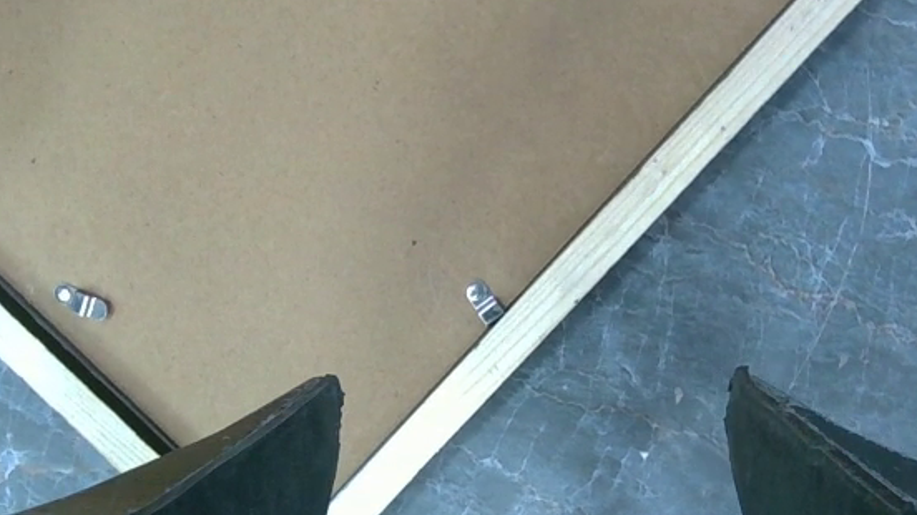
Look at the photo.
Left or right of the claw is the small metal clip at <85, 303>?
left
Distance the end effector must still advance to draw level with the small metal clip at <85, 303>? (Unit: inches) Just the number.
3.4
